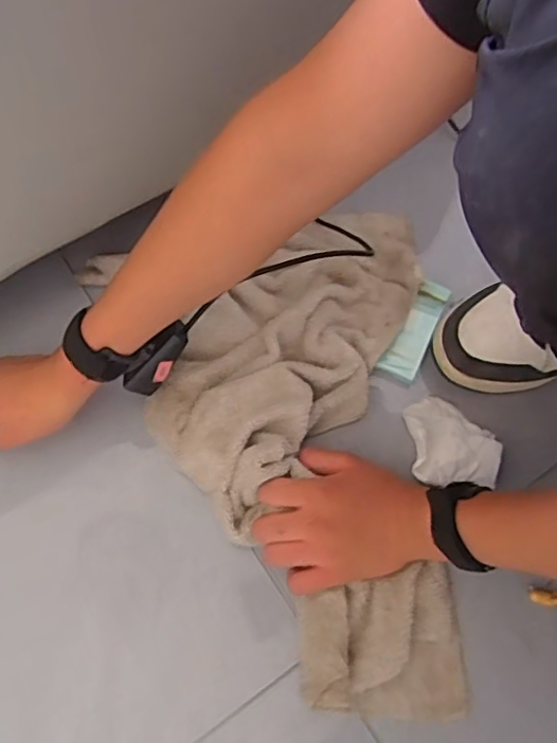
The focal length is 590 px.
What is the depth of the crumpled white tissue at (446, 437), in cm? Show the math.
Edge pixels: (413, 442), (500, 442)
Physical size ≈ 8.0 cm
Size in the image = 500 - 413 = 87 px
Depth = focal length * physical size / size in the image = 590 * 8.0 / 87 = 54.3 cm
